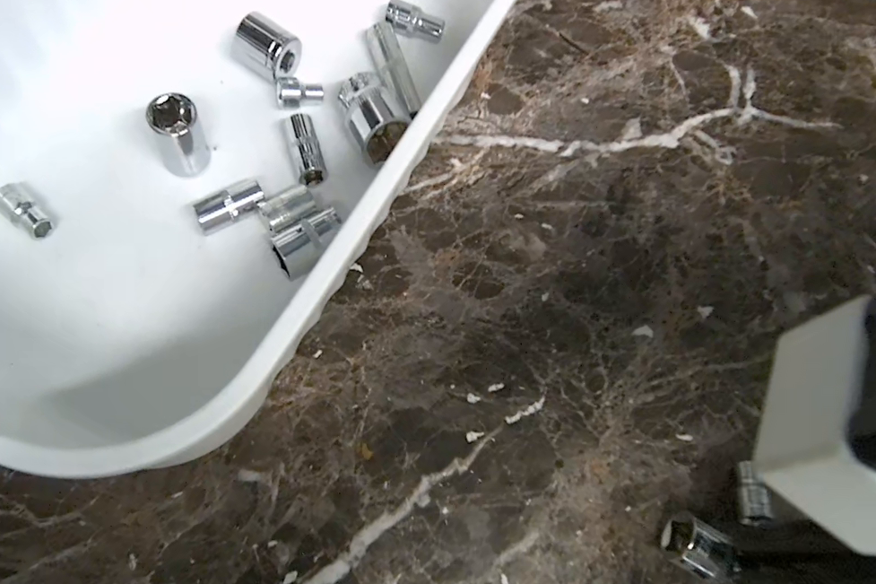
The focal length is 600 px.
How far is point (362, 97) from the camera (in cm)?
23.4
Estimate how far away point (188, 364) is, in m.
0.21
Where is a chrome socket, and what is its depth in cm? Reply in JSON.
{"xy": [268, 46], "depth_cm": 24.2}
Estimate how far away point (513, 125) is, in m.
0.26
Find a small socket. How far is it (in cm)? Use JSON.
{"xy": [17, 203], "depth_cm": 21.5}
